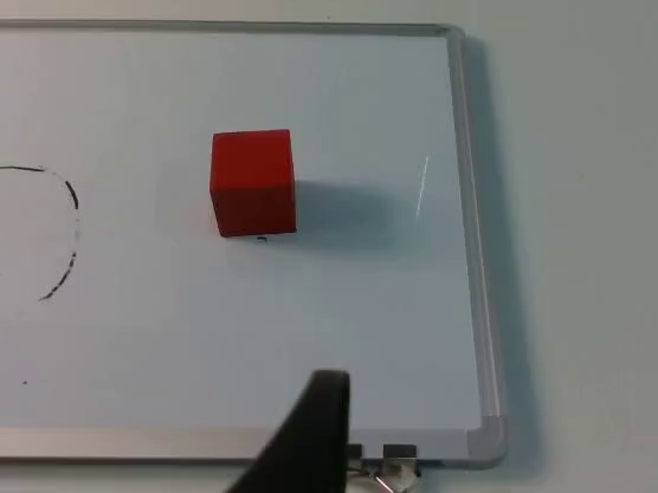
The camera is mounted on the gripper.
The real-world width of the red cube is close to 50 mm.
